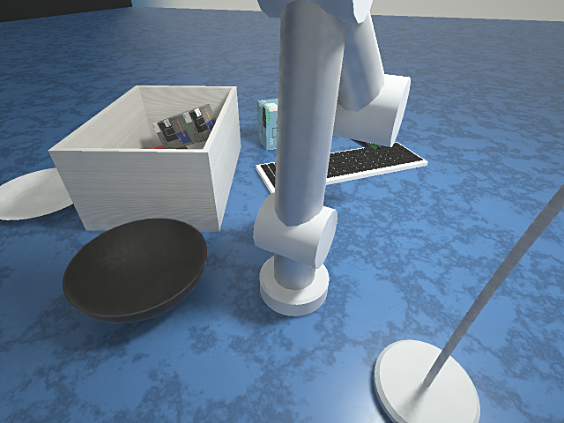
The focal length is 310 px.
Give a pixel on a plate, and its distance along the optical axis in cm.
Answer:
[33,196], 69.6 cm

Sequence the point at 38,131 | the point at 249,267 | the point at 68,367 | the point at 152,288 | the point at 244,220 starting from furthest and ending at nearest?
1. the point at 38,131
2. the point at 244,220
3. the point at 249,267
4. the point at 152,288
5. the point at 68,367

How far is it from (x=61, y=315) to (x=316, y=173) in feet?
1.394

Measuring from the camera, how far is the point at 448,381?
0.372 metres

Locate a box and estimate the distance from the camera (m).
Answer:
(186, 128), 0.730 m

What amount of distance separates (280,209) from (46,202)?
587 millimetres

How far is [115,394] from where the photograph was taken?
373 mm

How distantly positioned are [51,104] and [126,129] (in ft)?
2.344

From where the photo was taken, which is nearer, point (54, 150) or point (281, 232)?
point (281, 232)

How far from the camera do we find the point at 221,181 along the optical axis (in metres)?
0.627

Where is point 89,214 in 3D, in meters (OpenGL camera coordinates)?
(-0.361, -0.006, -0.588)

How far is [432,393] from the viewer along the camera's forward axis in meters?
0.361

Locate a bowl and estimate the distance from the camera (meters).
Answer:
(136,270), 0.523 meters

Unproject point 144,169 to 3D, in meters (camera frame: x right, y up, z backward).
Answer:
(-0.233, 0.071, -0.529)

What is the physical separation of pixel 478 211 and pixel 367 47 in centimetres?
52.2

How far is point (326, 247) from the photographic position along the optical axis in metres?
0.424

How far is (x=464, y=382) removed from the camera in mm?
371

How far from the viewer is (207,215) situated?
1.927 feet

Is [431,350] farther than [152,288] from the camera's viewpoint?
No

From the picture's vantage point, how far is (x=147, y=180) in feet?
1.778
